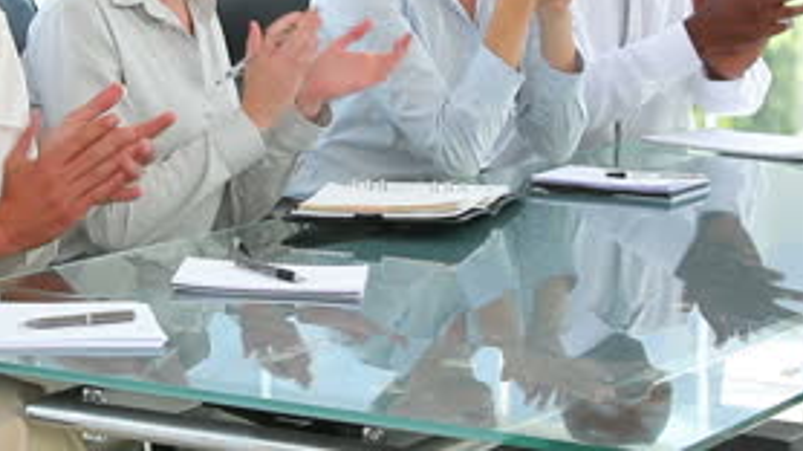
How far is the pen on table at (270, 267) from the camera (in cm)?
300.4
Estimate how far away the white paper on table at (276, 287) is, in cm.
292.2
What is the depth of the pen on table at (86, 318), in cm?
268.8
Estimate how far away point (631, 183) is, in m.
3.807
